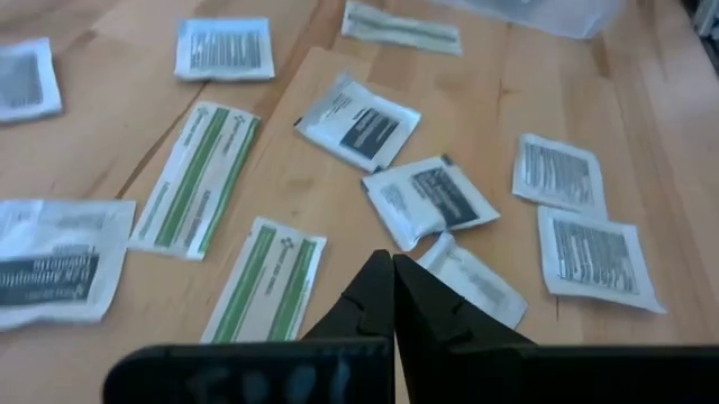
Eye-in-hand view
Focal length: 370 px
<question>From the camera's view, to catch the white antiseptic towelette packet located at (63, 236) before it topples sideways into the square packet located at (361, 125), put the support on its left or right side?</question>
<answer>right</answer>
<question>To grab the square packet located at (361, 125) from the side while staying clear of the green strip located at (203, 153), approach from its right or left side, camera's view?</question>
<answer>right</answer>
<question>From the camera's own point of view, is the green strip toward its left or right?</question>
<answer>left</answer>
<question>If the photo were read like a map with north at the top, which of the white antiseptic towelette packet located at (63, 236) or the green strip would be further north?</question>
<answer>the green strip</answer>
